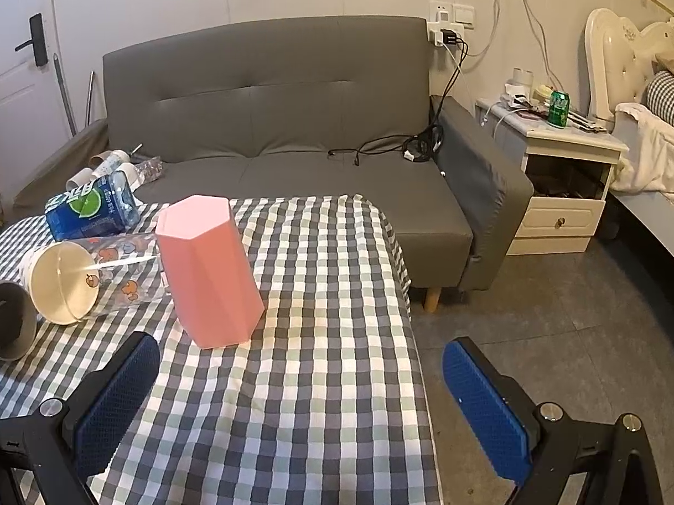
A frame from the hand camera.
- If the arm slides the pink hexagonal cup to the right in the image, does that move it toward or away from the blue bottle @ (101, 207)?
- Away from.
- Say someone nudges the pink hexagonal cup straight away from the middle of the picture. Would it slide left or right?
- Left.
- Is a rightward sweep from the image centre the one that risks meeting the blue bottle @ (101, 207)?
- No.
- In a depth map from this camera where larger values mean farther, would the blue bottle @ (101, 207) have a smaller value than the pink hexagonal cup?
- No.
